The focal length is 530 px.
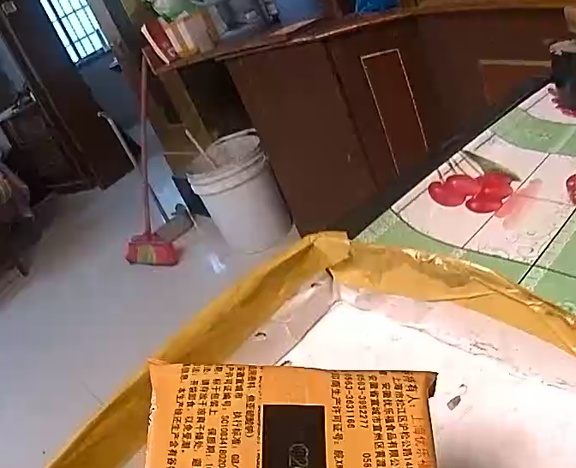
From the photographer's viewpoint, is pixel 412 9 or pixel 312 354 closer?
pixel 312 354

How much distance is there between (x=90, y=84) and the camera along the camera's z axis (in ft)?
12.392

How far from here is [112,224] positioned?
2852 mm

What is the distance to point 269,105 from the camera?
1563 mm

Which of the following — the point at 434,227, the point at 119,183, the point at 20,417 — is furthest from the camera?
the point at 119,183

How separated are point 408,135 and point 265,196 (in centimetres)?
61.7

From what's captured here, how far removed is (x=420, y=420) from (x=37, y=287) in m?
2.818

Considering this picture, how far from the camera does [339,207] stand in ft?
5.363

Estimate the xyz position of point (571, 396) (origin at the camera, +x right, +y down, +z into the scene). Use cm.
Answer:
(11.1, 5.7, 17.7)

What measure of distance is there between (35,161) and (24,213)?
928 millimetres

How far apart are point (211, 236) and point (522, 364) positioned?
6.775 ft

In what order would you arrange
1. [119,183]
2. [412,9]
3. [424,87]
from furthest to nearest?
1. [119,183]
2. [424,87]
3. [412,9]

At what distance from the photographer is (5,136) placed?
4.089 m

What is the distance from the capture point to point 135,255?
2.270 metres

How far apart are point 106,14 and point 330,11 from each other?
1.077 m

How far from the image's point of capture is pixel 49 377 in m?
1.796

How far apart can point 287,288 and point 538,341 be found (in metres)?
0.119

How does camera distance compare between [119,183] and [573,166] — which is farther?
[119,183]

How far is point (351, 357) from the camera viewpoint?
0.787 feet

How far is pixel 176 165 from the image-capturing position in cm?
236.2

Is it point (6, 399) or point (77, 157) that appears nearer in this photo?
point (6, 399)

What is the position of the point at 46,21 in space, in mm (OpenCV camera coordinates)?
(-1573, -1540, 3122)

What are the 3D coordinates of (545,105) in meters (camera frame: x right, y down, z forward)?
(0.224, -0.127, 0.426)
